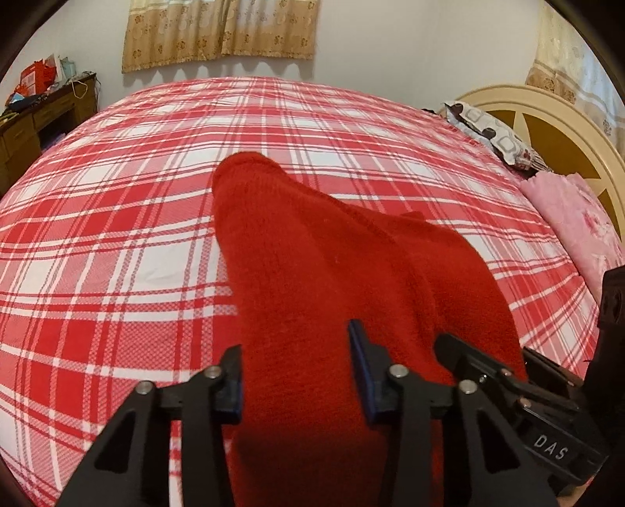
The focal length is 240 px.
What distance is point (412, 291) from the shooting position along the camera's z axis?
0.484 feet

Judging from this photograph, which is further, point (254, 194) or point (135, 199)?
point (135, 199)

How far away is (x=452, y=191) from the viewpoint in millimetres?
326

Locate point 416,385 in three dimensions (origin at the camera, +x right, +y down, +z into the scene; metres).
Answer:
(0.039, 0.042, 0.070)

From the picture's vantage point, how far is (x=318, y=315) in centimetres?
10.5

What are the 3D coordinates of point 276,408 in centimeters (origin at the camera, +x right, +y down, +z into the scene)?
(-1.1, 5.4, 7.9)

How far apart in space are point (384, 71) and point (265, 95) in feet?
5.193

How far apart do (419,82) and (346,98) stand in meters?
1.495

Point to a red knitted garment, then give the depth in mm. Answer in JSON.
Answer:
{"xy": [336, 273], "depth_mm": 141}

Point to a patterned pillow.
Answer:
[492,136]

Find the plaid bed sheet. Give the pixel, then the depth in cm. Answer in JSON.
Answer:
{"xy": [117, 234], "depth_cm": 16.5}

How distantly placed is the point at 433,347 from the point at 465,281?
0.062m

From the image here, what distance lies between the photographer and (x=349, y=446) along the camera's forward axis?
74 millimetres

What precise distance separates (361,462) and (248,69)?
2.007m

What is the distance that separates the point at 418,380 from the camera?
0.073 metres

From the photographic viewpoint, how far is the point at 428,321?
13.6 cm

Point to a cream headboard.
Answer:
(555, 128)

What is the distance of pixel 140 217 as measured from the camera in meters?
0.183

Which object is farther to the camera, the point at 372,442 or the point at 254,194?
the point at 254,194

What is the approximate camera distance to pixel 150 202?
197mm

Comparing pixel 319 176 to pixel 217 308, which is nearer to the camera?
pixel 217 308

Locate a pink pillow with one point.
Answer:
(578, 226)
